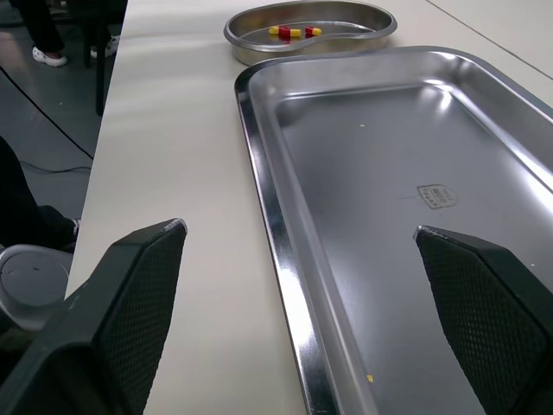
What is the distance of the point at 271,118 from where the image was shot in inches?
9.99

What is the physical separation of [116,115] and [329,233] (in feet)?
0.65

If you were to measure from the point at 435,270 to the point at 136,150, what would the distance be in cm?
21.1

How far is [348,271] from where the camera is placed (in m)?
0.17

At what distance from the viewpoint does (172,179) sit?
215 mm

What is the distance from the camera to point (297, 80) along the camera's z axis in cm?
28.5

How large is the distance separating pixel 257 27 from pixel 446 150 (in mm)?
254

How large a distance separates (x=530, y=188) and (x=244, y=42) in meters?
0.26

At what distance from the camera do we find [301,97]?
28.4 centimetres

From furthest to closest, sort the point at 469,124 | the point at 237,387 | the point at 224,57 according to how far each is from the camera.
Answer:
the point at 224,57 > the point at 469,124 > the point at 237,387

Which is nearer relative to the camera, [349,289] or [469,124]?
[349,289]

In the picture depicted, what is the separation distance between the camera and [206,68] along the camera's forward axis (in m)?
0.32

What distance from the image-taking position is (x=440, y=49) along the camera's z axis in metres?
0.29

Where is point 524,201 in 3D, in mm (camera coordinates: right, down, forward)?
(152, -5, 204)

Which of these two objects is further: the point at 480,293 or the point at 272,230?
the point at 272,230

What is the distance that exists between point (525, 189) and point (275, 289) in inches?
6.85

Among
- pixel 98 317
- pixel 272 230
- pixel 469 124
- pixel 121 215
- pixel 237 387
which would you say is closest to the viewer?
pixel 98 317

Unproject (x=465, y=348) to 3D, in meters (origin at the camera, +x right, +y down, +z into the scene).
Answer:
(0.044, 0.032, 0.077)

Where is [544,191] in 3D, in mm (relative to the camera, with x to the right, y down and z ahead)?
(171, -11, 210)

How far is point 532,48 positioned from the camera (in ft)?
1.14

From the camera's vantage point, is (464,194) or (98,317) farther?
(464,194)

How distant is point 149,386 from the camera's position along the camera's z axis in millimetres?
73

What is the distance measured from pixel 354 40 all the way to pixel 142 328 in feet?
1.06
